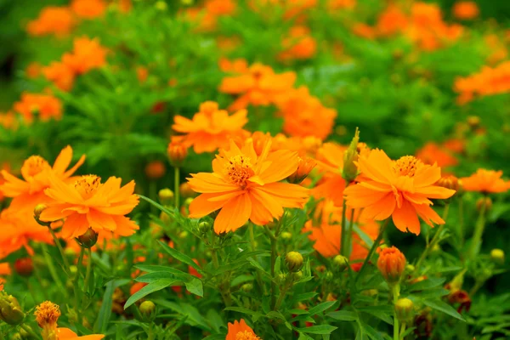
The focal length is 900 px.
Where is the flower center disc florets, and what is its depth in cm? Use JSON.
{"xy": [240, 170], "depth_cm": 41.7}
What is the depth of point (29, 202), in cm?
47.2
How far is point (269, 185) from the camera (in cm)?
42.1
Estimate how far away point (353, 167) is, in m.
0.445
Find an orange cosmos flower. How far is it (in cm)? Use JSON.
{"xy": [246, 187], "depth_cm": 41.6}
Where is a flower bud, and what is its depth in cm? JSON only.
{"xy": [351, 159], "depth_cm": 44.2}
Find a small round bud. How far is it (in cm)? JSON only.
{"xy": [391, 264], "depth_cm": 41.7}
